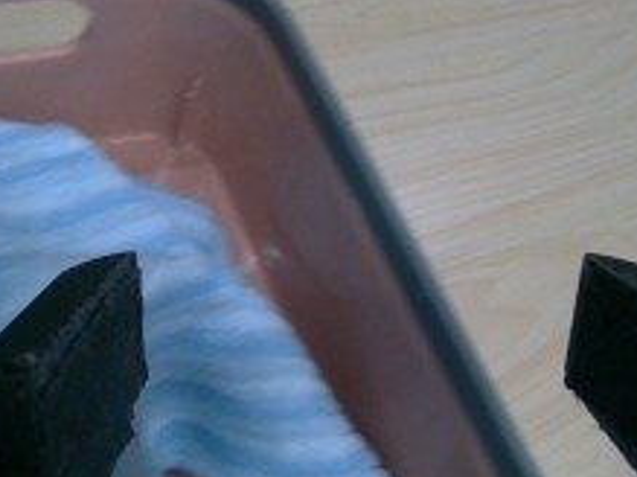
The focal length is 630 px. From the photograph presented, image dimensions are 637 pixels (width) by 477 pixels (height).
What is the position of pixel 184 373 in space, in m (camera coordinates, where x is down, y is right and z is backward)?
(0.039, -0.039, -0.181)

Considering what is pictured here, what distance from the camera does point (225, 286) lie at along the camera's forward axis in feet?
0.592

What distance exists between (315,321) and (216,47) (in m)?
0.105

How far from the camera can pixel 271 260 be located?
9.81 inches

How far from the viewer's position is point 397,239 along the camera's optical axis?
0.183 meters

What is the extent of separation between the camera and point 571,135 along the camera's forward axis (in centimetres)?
36.0

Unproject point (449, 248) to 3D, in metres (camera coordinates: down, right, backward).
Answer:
(0.005, 0.061, -0.297)

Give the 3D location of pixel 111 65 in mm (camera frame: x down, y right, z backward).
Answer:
(-63, -75, -229)

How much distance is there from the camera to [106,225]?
20.3 centimetres

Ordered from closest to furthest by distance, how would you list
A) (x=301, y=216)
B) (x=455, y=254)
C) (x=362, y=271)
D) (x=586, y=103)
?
1. (x=362, y=271)
2. (x=301, y=216)
3. (x=455, y=254)
4. (x=586, y=103)

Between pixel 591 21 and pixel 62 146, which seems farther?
pixel 591 21

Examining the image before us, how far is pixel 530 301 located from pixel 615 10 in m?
0.250

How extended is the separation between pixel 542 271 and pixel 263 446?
18.3 cm

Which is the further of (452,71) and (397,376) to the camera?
(452,71)

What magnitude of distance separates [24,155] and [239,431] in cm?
11.3

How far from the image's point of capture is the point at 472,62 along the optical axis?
362 mm

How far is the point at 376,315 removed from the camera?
19.6cm

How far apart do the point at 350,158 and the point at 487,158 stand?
15.9 centimetres

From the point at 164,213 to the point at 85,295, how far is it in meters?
0.134

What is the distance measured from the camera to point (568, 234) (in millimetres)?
324

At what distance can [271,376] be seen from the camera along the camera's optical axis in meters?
0.180

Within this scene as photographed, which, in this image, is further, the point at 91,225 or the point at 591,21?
the point at 591,21

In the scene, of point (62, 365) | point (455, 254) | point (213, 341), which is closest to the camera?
point (62, 365)
